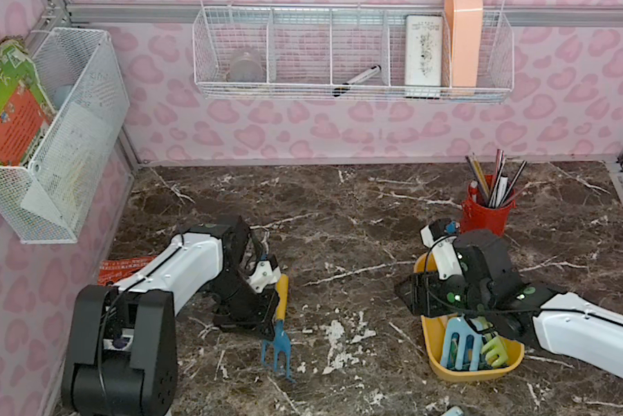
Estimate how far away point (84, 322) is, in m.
0.51
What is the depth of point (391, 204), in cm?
115.4
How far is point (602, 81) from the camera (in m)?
1.11
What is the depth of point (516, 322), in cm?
64.4
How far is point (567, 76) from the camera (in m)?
1.10
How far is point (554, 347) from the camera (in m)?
0.62
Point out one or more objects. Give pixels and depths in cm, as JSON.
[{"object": "white mesh side basket", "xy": [57, 197], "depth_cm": 72.8}, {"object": "white patterned card box", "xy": [423, 34], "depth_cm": 93.2}, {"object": "pencils in cup", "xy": [496, 190], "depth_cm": 104.7}, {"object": "grey round object on shelf", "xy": [245, 70], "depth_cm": 98.1}, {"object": "red pencil cup", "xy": [498, 217], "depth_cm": 105.0}, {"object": "green red book", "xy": [3, 114], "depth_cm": 73.4}]
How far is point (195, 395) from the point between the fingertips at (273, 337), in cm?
16.2
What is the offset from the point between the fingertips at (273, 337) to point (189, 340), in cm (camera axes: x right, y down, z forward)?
-16.1, 1.6, 4.3
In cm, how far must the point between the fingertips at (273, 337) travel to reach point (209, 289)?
18.8
